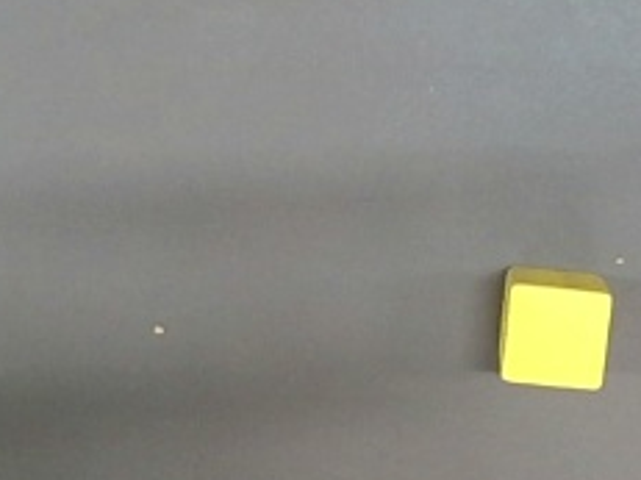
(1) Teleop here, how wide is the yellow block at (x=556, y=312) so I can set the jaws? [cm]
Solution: I'd estimate 5.0 cm.
